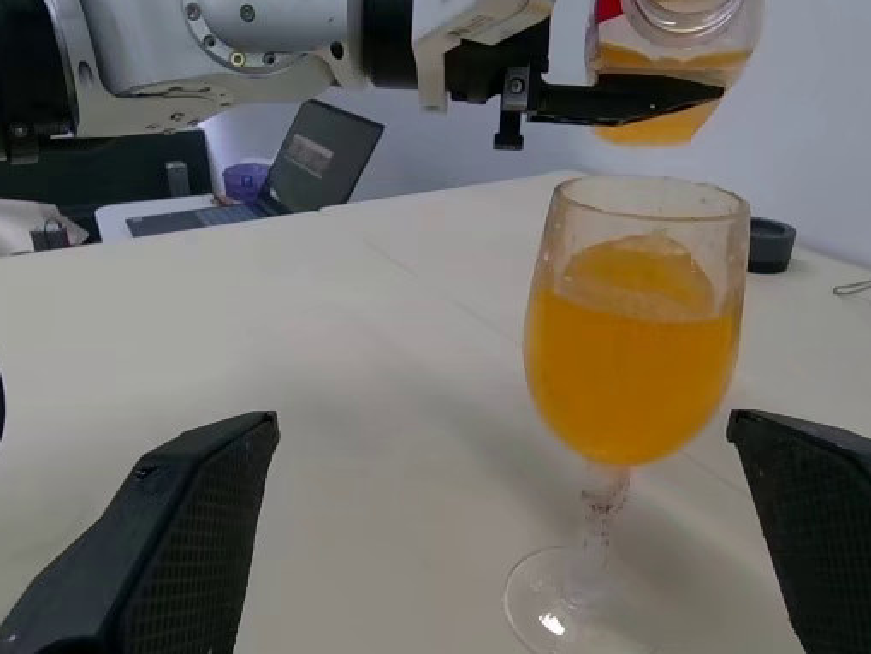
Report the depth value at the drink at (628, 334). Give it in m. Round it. 0.21
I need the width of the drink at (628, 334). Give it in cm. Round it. 7
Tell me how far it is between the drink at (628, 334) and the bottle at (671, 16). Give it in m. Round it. 0.11
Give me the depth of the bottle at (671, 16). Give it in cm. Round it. 22
